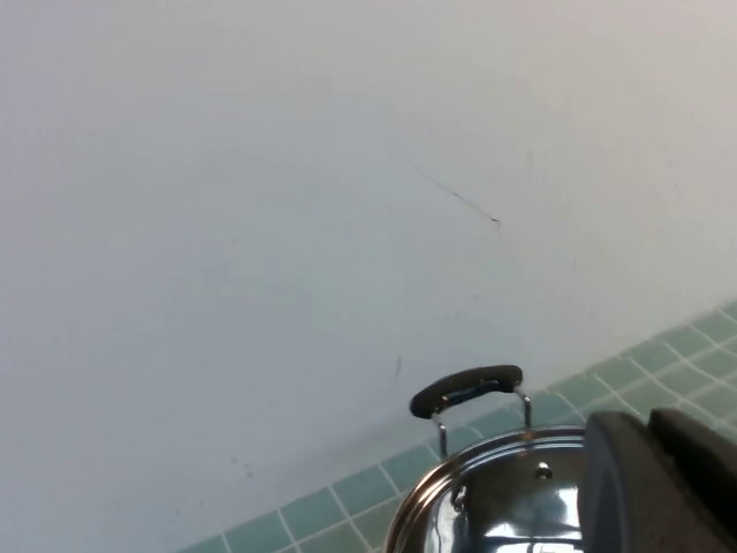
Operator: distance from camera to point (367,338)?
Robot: The picture puts point (367,338) at a depth of 22.8 inches.
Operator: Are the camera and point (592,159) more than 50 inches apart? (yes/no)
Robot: No.
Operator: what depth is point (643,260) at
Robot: Along the camera's viewing axis, point (643,260) is 28.6 inches out.
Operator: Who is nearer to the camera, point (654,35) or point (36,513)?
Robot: Checking point (654,35) against point (36,513), the one with less depth is point (36,513).
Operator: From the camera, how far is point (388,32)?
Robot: Point (388,32) appears at a camera distance of 19.2 inches.
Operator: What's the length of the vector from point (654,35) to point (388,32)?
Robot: The actual distance between point (654,35) and point (388,32) is close to 10.9 inches.
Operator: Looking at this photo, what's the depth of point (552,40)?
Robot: The z-distance from the camera to point (552,40) is 22.2 inches.
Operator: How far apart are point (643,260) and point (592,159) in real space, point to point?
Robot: Point (643,260) and point (592,159) are 5.9 inches apart.
